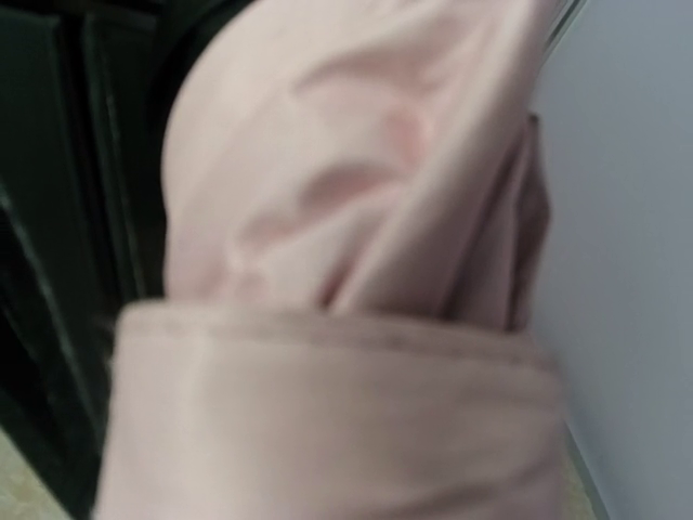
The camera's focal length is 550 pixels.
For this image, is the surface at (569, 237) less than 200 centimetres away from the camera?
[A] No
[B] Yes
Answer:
B
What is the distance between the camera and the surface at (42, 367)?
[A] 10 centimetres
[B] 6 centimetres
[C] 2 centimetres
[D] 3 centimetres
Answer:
B
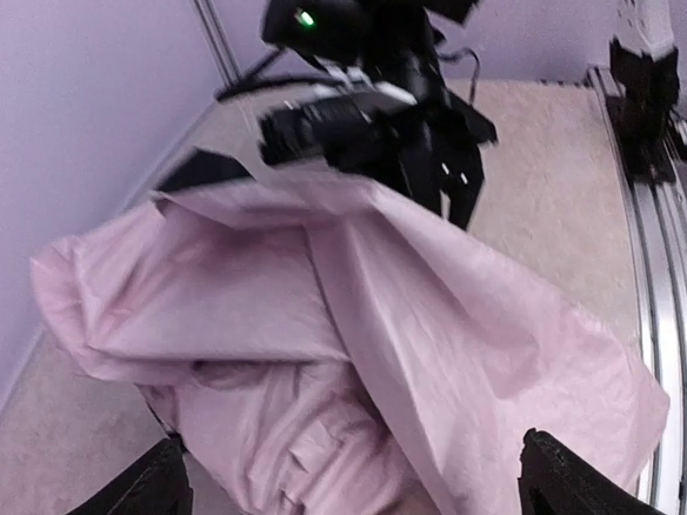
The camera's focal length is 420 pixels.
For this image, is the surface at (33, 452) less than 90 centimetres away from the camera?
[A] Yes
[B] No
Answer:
A
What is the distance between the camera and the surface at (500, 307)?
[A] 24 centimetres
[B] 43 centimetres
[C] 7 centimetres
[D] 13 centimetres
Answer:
D
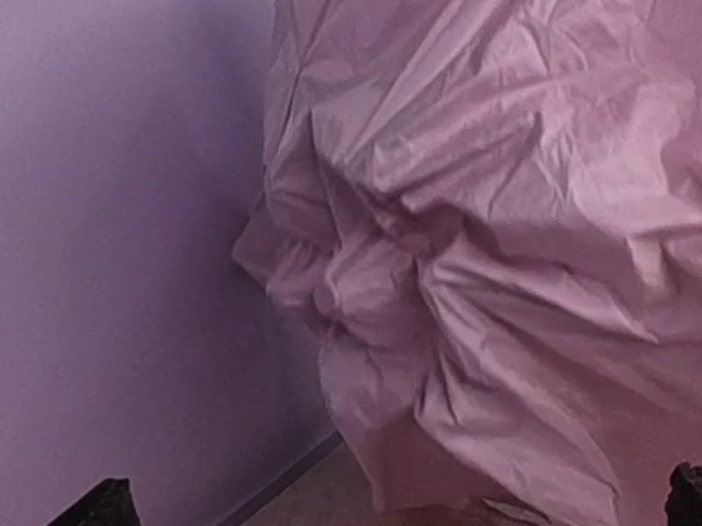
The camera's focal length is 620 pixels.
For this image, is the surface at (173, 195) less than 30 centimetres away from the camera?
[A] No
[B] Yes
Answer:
A
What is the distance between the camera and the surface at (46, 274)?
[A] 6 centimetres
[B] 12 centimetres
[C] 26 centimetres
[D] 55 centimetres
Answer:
D
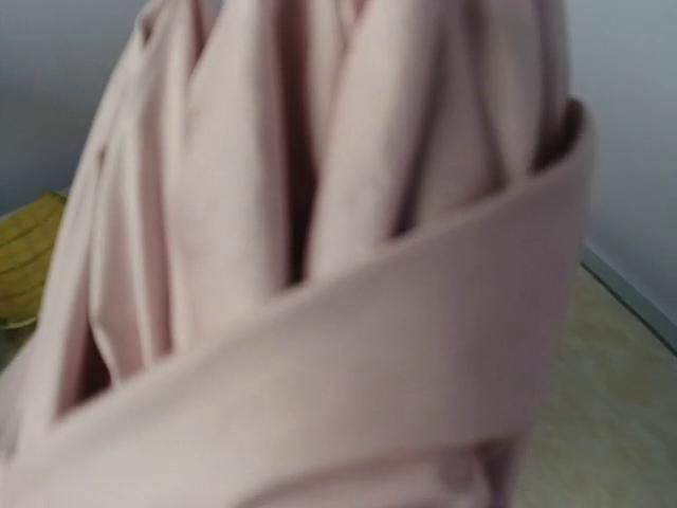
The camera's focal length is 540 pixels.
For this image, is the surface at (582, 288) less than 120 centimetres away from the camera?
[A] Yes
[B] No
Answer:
A
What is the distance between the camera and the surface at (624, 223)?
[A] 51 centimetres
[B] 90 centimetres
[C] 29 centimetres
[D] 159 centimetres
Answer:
A
